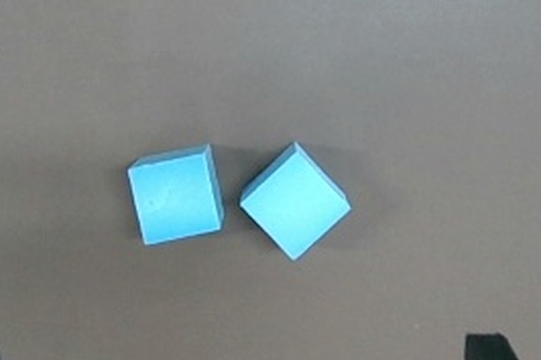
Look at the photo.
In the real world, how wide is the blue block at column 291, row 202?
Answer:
Roughly 2.4 in.
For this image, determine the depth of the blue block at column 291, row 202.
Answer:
Roughly 23.7 in.
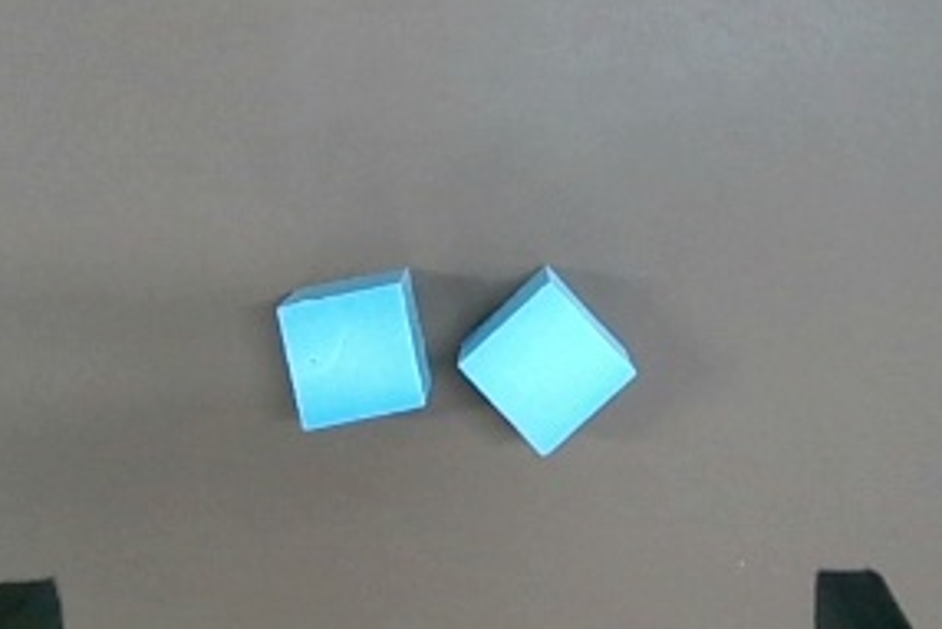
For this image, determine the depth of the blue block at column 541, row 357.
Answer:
Roughly 23.8 in.
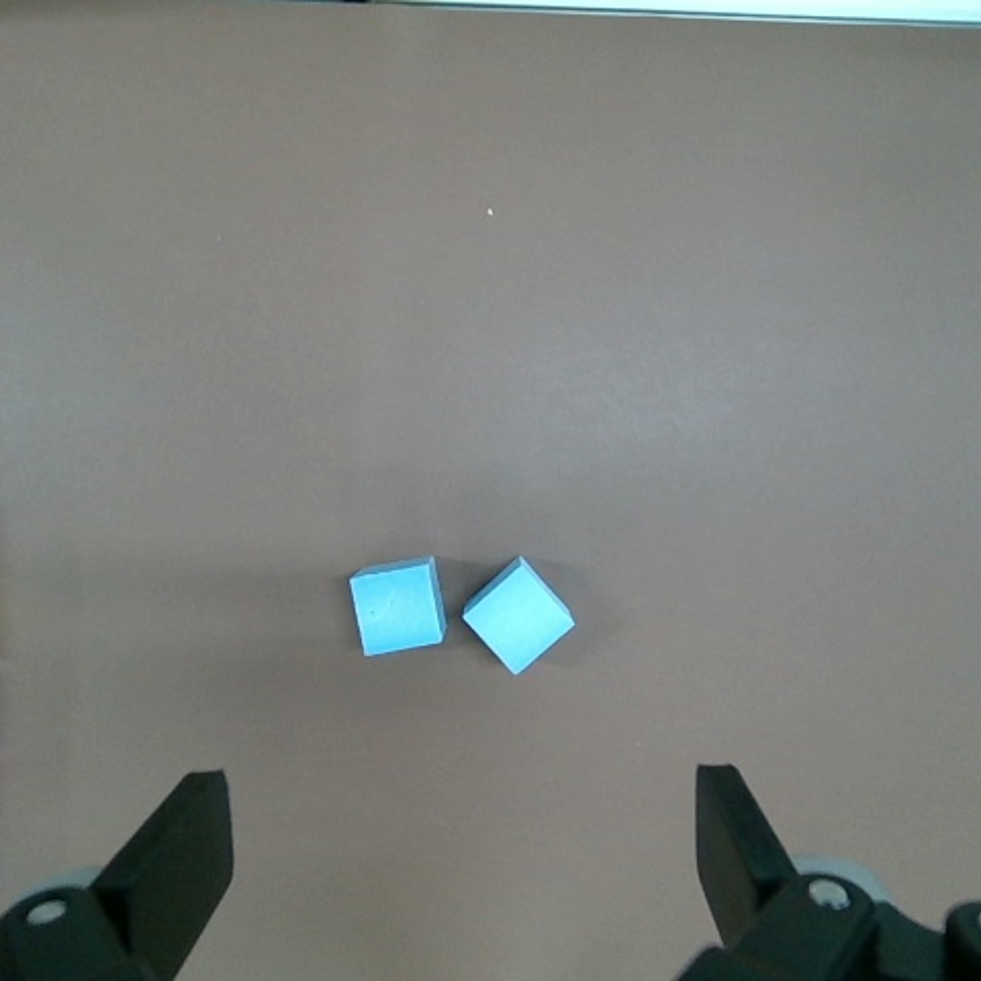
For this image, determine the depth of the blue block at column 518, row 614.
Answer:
Roughly 23.6 in.
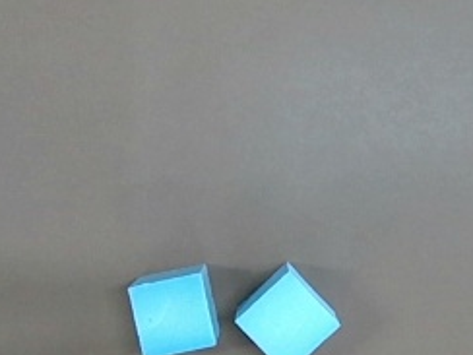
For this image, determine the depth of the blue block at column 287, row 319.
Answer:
Roughly 23.7 in.
